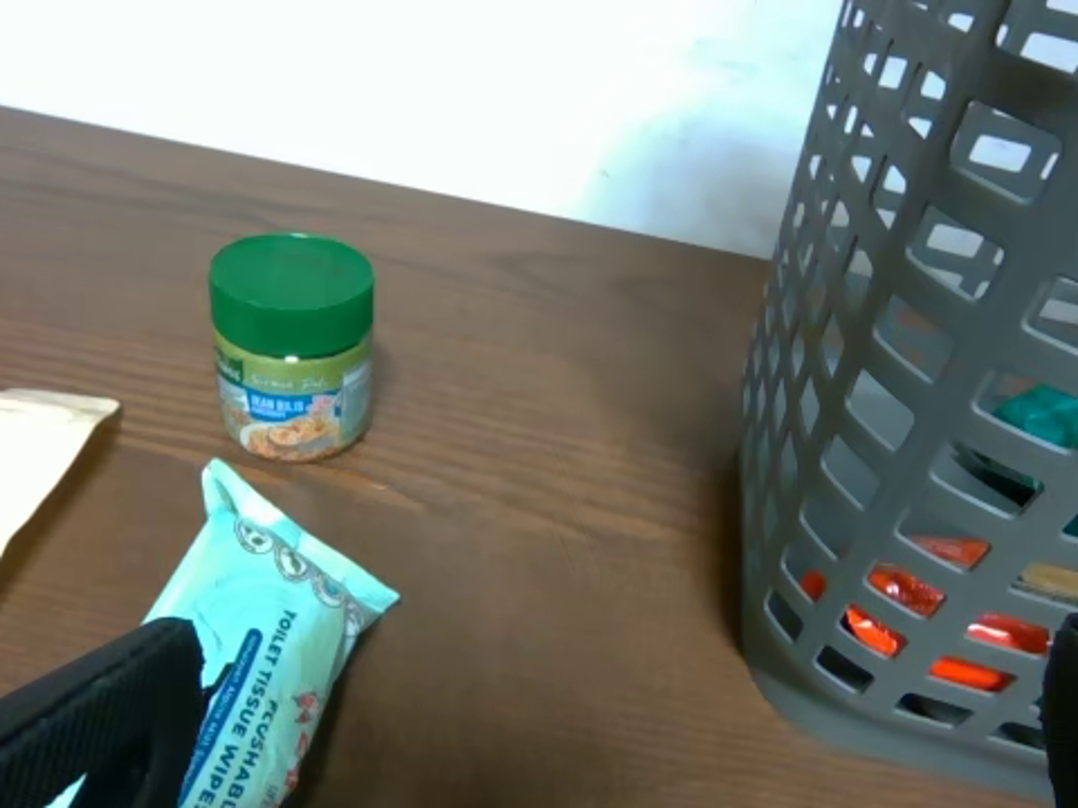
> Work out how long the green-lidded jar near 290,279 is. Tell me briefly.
Measured along its longest side, the green-lidded jar near 290,279 is about 100 mm.
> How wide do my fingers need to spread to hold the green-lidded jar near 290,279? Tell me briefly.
For the green-lidded jar near 290,279, the width is 61 mm.
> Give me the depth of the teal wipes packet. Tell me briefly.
The distance from the camera to the teal wipes packet is 224 mm.
